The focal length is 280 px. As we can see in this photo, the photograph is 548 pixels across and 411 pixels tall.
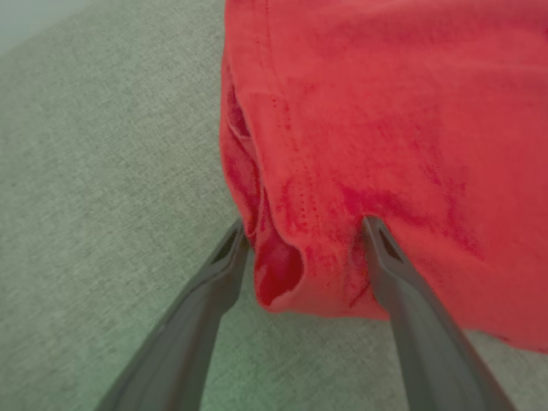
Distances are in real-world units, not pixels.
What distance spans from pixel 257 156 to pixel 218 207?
0.025 metres

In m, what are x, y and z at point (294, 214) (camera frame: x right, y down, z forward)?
(0.008, 0.003, 0.103)

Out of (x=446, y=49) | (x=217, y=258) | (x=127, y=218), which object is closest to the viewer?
(x=217, y=258)

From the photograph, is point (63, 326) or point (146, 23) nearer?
point (63, 326)

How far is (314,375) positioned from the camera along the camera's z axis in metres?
0.094

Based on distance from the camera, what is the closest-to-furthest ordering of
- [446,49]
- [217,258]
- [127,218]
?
[217,258] < [127,218] < [446,49]

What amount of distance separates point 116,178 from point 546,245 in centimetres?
18.7

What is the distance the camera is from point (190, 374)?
6.4 centimetres

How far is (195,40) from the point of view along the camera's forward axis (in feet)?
0.487

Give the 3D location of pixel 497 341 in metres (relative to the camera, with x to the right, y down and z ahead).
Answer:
(0.092, 0.056, 0.101)

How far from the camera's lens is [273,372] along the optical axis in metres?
0.095

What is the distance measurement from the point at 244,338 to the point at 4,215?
4.19 inches

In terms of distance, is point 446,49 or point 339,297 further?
point 446,49

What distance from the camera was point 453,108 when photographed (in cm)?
12.5

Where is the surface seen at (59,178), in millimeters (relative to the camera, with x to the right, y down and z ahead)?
(-87, -11, 121)

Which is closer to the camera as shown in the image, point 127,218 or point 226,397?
point 226,397

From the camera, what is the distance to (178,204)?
0.377ft

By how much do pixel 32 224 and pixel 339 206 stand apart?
12.1 cm

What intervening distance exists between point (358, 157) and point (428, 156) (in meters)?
0.033

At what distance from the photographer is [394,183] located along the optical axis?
0.390ft

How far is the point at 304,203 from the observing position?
10.7cm

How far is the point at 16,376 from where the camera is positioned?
0.096 metres

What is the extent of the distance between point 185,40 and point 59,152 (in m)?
0.080
